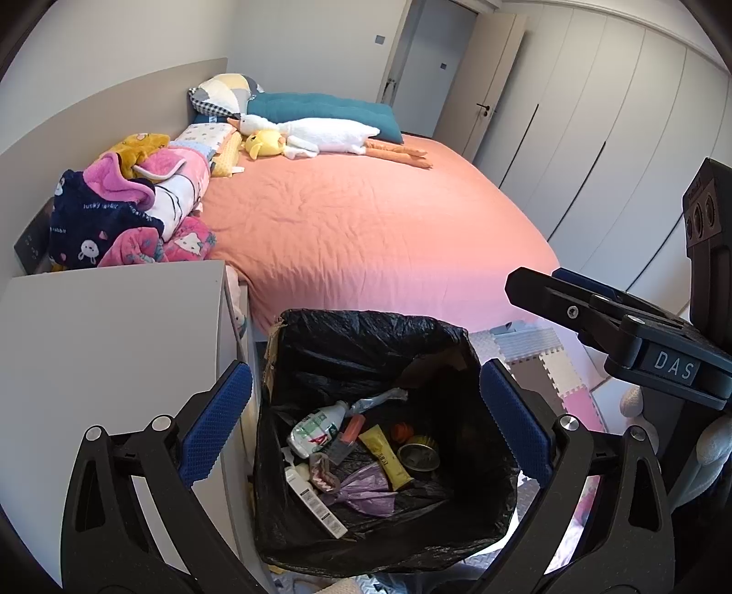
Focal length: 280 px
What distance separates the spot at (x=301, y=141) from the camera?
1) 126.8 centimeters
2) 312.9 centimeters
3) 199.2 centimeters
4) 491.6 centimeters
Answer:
1) 126.8 centimeters
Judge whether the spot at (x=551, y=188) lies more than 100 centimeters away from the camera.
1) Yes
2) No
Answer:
1) Yes
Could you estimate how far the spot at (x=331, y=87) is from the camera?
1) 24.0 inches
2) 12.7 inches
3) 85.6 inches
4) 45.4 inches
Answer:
3) 85.6 inches
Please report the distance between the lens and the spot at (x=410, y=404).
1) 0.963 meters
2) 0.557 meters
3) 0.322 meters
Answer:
2) 0.557 meters
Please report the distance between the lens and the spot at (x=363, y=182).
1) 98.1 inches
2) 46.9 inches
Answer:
2) 46.9 inches
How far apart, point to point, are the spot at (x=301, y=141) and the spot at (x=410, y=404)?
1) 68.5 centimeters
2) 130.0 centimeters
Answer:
2) 130.0 centimeters
